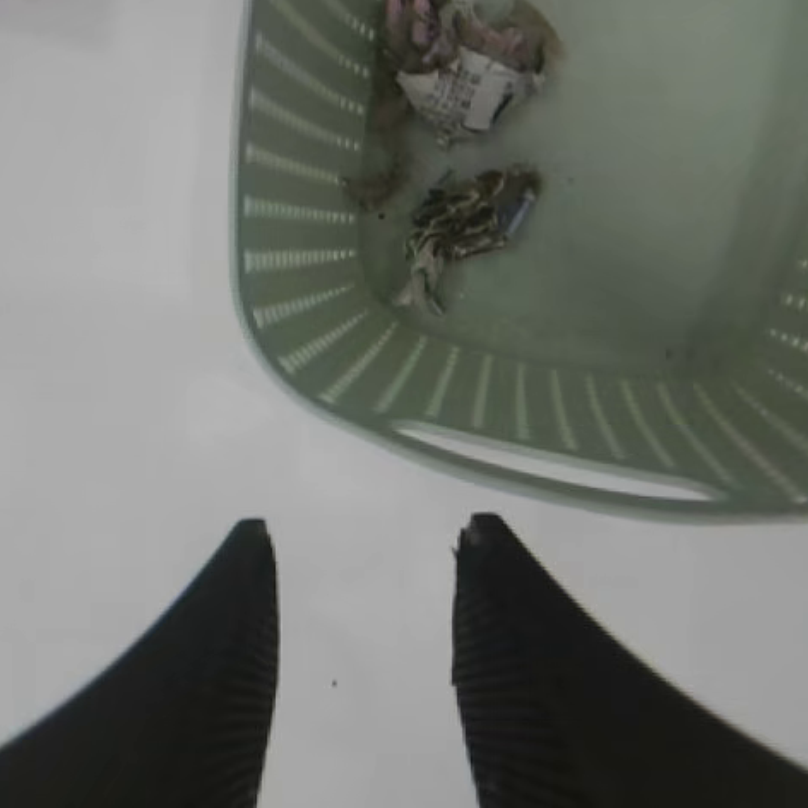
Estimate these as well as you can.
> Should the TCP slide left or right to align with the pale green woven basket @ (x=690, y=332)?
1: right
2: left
1: right
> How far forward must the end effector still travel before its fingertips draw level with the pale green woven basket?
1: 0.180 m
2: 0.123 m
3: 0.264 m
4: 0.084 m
2: 0.123 m
